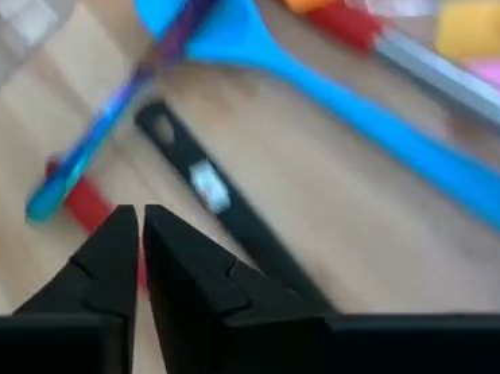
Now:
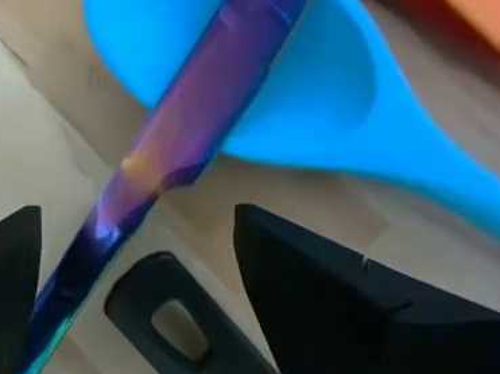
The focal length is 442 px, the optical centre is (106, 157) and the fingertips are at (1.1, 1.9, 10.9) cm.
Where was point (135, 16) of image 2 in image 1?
[154, 0]
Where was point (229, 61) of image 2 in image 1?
[185, 13]
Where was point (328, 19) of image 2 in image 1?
out of view
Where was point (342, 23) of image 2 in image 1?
[240, 0]
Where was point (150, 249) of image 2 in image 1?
[156, 102]
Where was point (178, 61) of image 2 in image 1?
[170, 17]
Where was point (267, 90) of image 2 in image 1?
[204, 28]
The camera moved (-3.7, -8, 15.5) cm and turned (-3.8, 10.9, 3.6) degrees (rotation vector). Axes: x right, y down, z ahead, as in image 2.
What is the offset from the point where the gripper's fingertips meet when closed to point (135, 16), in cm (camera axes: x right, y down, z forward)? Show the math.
In image 1: (154, 0)
Lens distortion: small
Corrected for the turn = (154, 0) rotated by (3.8, -10.9, -3.6) degrees = (59, -34)
Disparity in x = 59 − 135 = -76 px
Pixels from centre = 59 − 106 = -47 px
Depth = (focal length × move right − pixels from centre × move ahead) / disparity = (442 × (-3.7) − (-47) × 15.5) / (-76) = (-1635.4 − (-728.5)) / (-76) = -906.9 / (-76) = 11.9 cm
Right of the camera = (x − centre x) × depth / focal length = (135 − 106) × 11.9 / 442 = 0.8 cm
Down from the camera = (y − centre y) × depth / focal length = (16 − 157) × 11.9 / 442 = -3.8 cm
From the fingertips = (right, down, depth) − fingertips = (0.8, -3.8, 11.9) − (1.1, 1.9, 10.9) = (-0.3, -5.7, 1.0) cm
Would the fingertips close on that exact spot? no
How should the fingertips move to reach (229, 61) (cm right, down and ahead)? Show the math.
In image 1: (185, 13)
Lens distortion: small
Corrected for the turn = (185, 13) rotated by (3.8, -10.9, -3.6) degrees = (91, -20)
Disparity in x = 91 − 229 = -138 px
Pixels from centre = 91 − 106 = -15 px
Depth = (focal length × move right − pixels from centre × move ahead) / disparity = (442 × (-3.7) − (-15) × 15.5) / (-138) = (-1635.4 − (-232.5)) / (-138) = -1402.9 / (-138) = 10.2 cm
Right of the camera = (x − centre x) × depth / focal length = (229 − 106) × 10.2 / 442 = 2.8 cm
Down from the camera = (y − centre y) × depth / focal length = (61 − 157) × 10.2 / 442 = -2.2 cm
From the fingertips = (right, down, depth) − fingertips = (2.8, -2.2, 10.2) − (1.1, 1.9, 10.9) = (1.7, -4.1, -0.7) cm
Would the fingertips close on that exact spot? no
